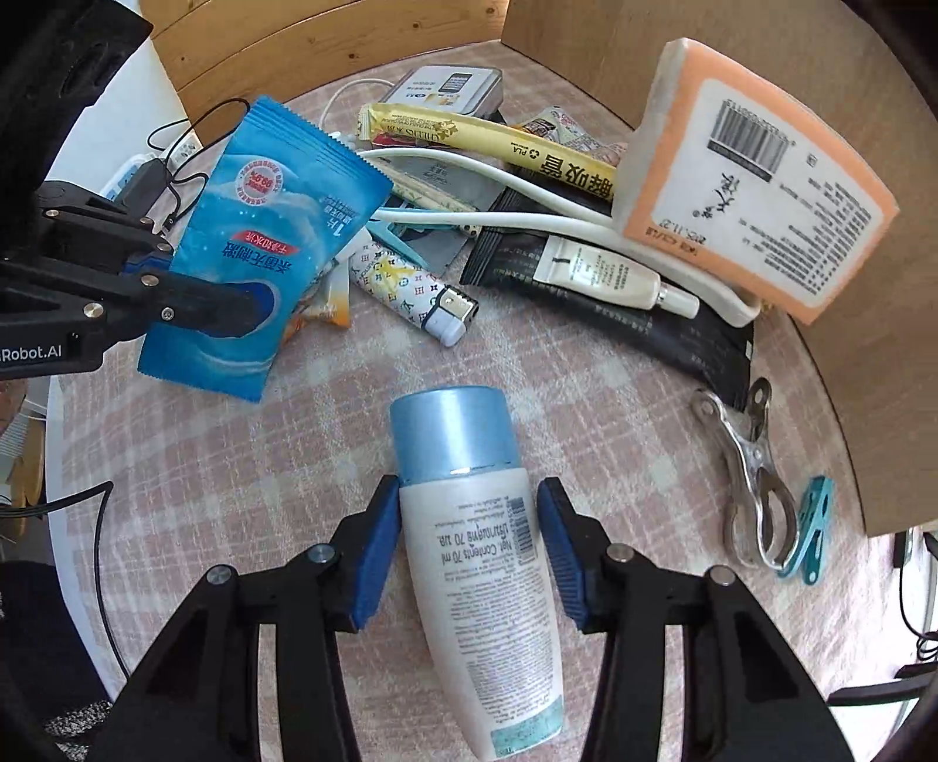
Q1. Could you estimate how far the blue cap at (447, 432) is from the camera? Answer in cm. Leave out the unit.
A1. 10.6

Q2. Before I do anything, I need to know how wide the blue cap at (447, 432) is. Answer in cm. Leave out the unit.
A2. 2.7

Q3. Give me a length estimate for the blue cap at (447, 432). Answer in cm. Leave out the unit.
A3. 3.9

